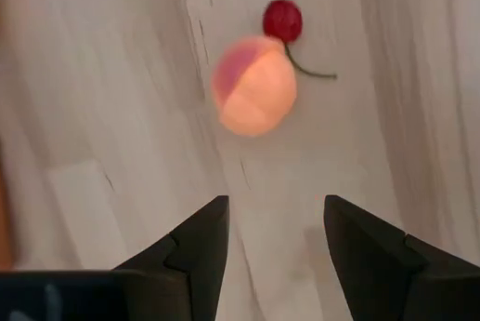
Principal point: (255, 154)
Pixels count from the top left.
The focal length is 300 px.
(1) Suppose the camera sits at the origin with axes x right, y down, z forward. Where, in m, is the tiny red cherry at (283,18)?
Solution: [0.018, -0.080, 0.175]
